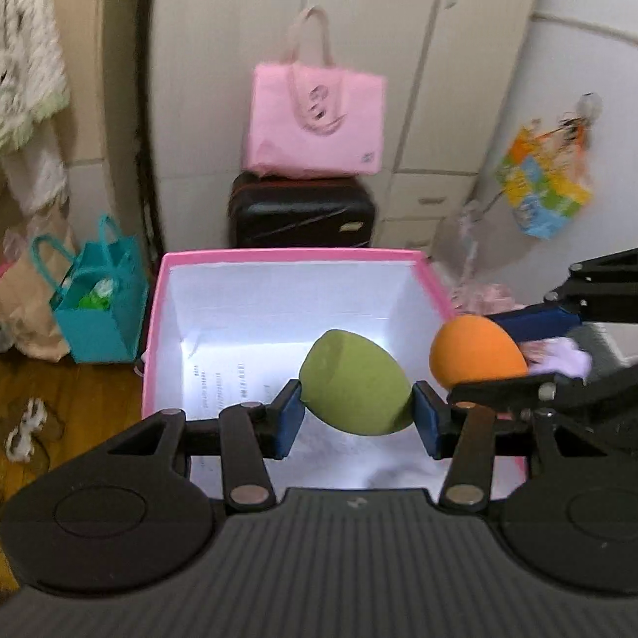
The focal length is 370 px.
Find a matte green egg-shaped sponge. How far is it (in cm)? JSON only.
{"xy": [354, 386], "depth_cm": 13.7}
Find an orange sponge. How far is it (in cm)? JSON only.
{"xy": [471, 348], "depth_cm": 15.1}
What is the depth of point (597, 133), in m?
0.72
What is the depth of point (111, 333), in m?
0.70
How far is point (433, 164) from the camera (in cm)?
110.5
